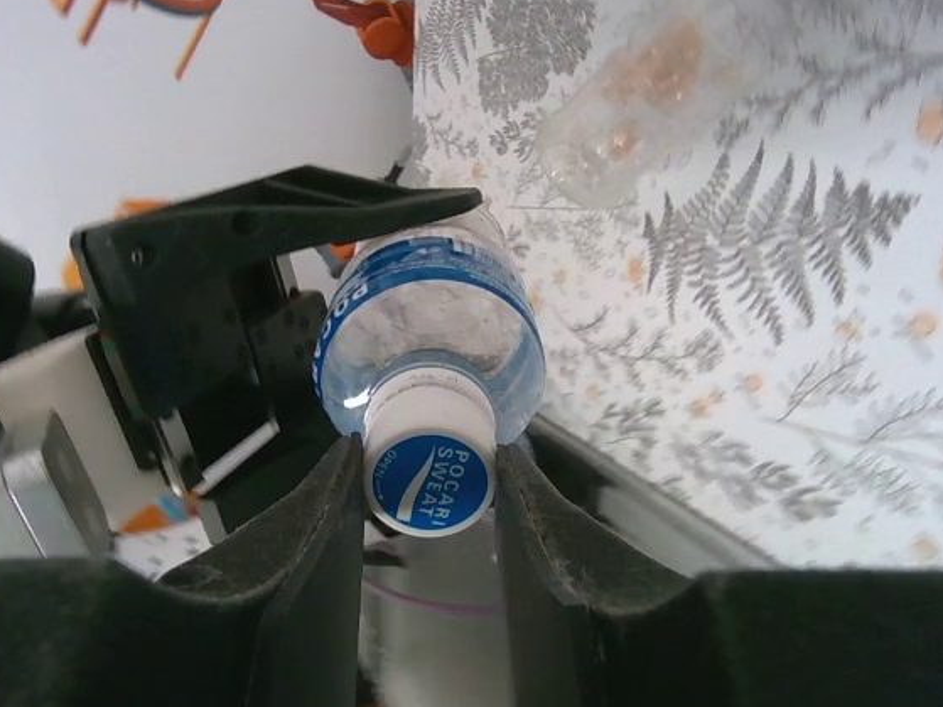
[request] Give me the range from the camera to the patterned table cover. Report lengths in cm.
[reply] 34.3
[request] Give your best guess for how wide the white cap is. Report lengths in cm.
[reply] 2.6
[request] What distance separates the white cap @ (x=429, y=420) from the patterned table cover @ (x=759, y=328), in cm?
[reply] 27.1
